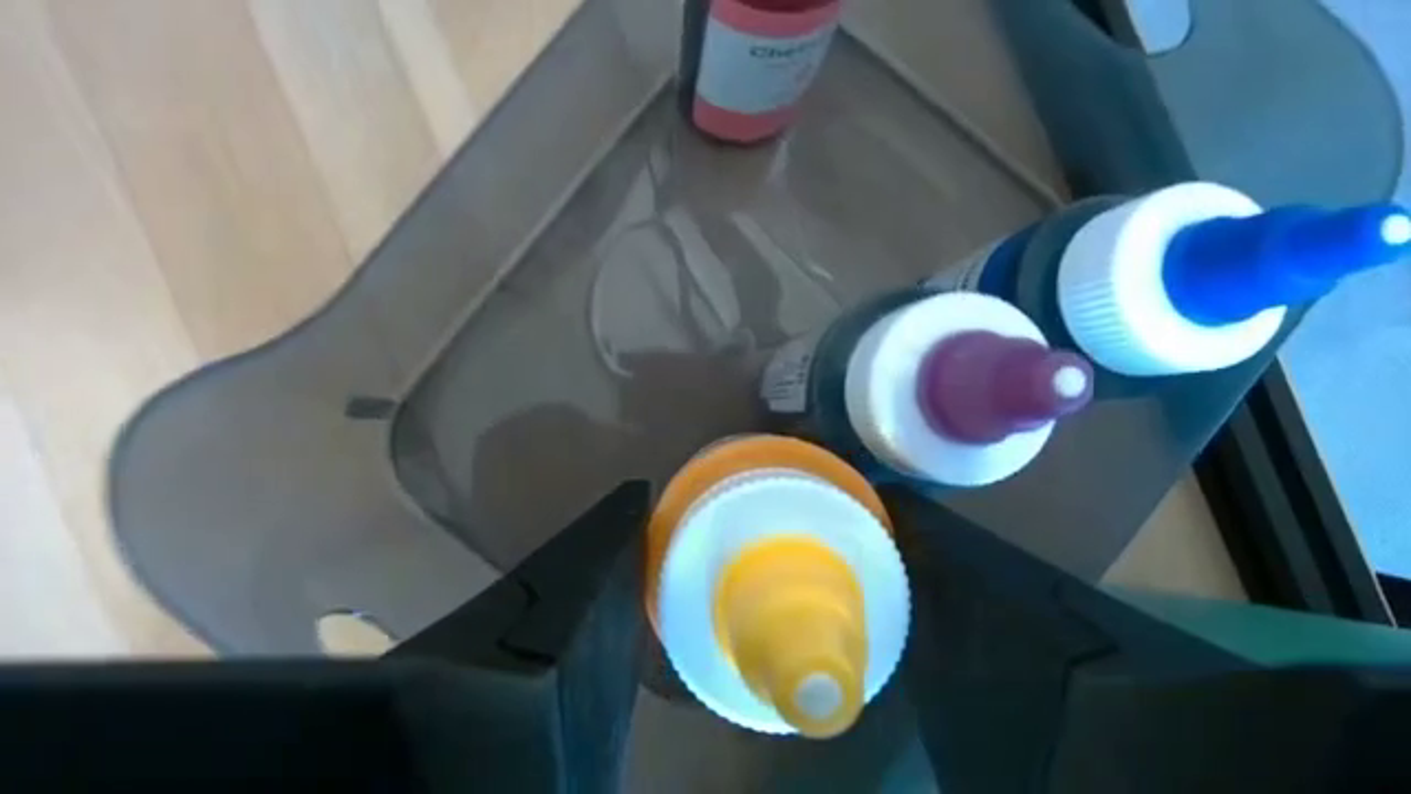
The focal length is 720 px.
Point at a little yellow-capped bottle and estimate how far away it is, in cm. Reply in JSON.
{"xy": [777, 574], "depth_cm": 7.3}
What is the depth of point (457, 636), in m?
0.062
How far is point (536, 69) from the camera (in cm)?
19.7
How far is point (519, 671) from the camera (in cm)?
5.6
